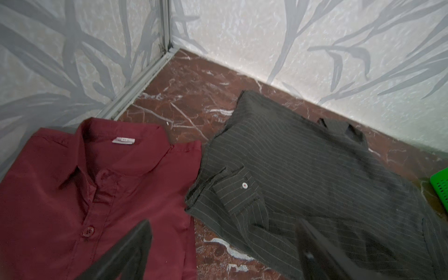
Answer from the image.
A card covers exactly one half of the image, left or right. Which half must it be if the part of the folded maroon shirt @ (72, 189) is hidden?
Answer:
left
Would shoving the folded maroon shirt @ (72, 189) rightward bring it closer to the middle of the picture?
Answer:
yes
